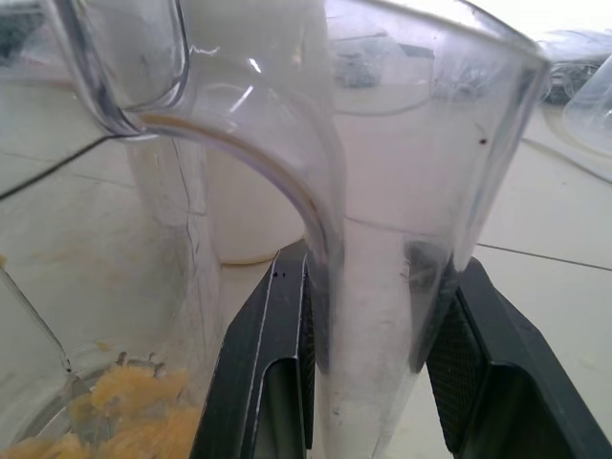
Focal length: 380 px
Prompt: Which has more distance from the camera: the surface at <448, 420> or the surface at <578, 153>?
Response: surface at <578, 153>

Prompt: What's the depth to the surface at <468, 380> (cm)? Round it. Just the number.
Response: 6

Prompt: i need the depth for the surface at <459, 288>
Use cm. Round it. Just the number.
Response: 7

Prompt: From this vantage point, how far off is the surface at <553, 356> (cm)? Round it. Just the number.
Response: 6

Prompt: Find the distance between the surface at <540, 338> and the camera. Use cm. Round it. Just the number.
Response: 6

